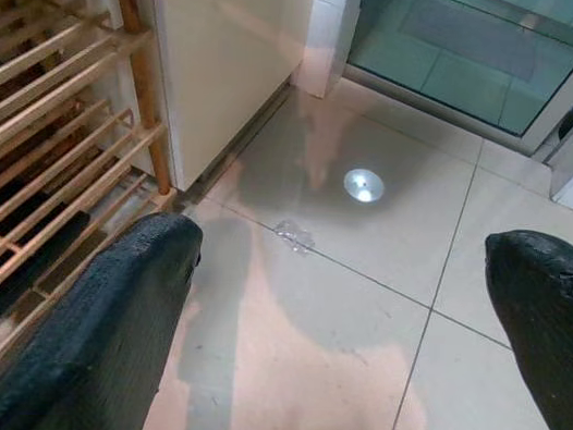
Give an estimate of the distance between the surface at (x=479, y=428) and the surface at (x=278, y=217). Measure in cm. -> 56.0
depth of the surface at (x=479, y=428)
Measure in cm. -> 77.6
From where this photo was taken, how far away is the surface at (x=553, y=159) in cm? -> 114.3
camera to the surface at (x=278, y=217) distance pls
Measure in cm. -> 98.6
If I'm looking through this camera, how far away is the surface at (x=275, y=186) in cm? -> 103.8
Which is nearer to the camera, would you say: the surface at (x=144, y=189) or the surface at (x=89, y=81)? -> surface at (x=89, y=81)
distance from camera to the surface at (x=445, y=421) in cm? -> 78.1
